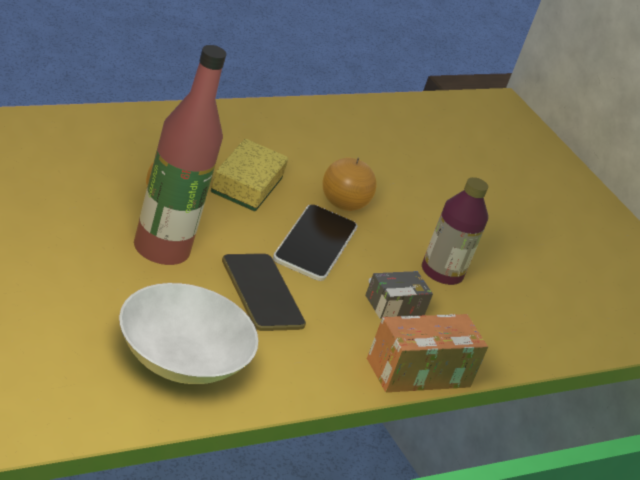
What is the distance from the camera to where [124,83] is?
386.8 cm

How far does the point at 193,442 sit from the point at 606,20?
3.554ft

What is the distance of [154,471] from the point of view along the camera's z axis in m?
2.810

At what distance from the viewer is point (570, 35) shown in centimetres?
251.5

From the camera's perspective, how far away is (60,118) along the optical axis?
2195 millimetres

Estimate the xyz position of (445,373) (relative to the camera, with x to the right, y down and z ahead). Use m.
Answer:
(0.157, 0.167, 1.919)

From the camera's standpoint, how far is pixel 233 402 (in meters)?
1.811

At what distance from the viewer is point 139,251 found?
199.1 centimetres

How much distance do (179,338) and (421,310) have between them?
13.85 inches

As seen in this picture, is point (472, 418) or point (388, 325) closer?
point (388, 325)

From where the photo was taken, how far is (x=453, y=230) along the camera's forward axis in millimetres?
2077

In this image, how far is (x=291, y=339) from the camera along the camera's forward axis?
1.935m

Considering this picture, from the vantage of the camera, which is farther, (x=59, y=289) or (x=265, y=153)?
(x=265, y=153)

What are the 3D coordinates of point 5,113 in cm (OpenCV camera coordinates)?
(-44.4, -17.9, 216.7)

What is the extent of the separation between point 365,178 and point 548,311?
31.7cm

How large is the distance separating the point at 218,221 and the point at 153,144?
0.186m

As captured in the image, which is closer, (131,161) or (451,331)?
(451,331)
